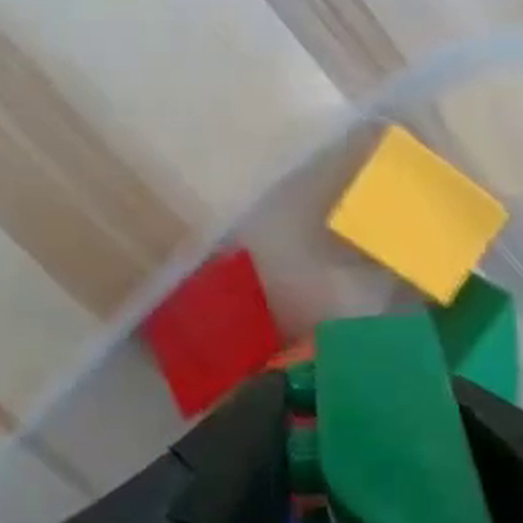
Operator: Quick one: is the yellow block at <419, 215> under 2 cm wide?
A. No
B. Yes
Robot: A
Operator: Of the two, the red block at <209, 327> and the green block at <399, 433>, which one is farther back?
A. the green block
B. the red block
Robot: B
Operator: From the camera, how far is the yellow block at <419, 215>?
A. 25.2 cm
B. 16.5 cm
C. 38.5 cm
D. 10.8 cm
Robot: B
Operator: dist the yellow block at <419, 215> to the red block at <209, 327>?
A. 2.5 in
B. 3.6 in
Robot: A
